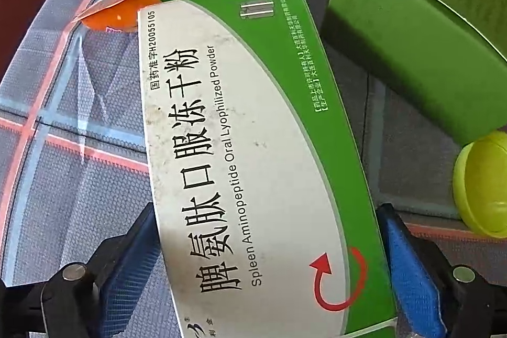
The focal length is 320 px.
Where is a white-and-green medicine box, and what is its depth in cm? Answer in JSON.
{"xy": [255, 163], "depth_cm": 10.0}
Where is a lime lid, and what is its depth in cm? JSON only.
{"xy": [493, 184], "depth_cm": 13.6}
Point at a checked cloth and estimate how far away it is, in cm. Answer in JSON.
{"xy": [66, 163], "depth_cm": 13.1}
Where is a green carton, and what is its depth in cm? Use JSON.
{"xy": [428, 21], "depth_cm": 10.6}
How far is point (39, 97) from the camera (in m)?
0.142
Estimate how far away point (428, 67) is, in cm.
12.4
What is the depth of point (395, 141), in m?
0.144
